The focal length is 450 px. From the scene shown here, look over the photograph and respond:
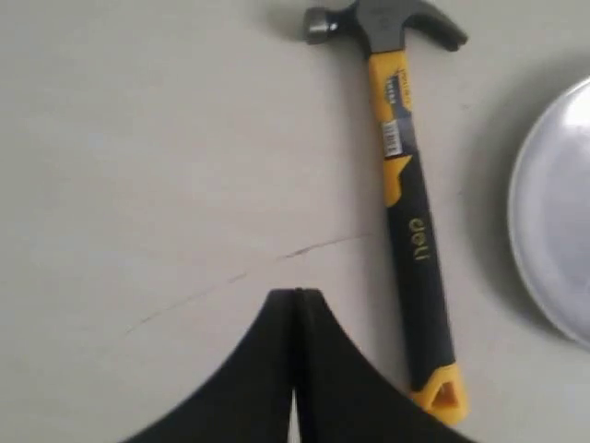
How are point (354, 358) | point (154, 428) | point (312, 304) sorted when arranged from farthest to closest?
point (312, 304) → point (354, 358) → point (154, 428)

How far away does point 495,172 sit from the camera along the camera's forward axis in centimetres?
32.0

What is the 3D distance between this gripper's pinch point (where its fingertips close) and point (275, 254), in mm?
191

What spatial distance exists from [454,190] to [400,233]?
5.4 cm

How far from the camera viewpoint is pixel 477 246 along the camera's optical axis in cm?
31.6

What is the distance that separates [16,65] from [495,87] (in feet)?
1.086

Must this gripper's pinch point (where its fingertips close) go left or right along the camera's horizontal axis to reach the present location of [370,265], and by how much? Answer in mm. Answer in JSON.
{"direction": "right", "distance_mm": 51}

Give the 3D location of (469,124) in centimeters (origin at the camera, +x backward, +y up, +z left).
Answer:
(-32.2, 5.4, -12.4)

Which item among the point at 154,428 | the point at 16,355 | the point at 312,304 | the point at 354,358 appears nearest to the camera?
the point at 154,428

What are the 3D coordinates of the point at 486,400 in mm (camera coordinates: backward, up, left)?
(-310, -135, -131)

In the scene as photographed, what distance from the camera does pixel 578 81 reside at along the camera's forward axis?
12.30 inches

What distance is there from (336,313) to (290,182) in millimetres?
95

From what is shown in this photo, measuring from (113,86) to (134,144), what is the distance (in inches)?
1.67

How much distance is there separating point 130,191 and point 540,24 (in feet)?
1.020

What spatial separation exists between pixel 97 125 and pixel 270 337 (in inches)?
10.48

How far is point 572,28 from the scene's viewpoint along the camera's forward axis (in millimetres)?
328

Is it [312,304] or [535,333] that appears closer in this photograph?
[312,304]

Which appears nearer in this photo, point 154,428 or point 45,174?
point 154,428

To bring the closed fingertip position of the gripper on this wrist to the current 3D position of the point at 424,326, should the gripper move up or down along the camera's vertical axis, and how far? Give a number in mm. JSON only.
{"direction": "down", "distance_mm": 48}

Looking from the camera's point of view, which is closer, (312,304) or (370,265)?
(312,304)

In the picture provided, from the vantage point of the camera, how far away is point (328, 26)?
0.302 m

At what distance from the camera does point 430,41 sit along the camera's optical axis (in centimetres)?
32.6

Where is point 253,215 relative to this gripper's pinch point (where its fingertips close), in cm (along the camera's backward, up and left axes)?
(-19.1, 2.2, 2.9)

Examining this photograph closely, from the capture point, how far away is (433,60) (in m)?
0.324

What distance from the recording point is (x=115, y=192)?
30.8 centimetres

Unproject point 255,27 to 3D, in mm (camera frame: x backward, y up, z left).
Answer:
(-318, 121, 26)

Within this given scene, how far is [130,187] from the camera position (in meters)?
0.308
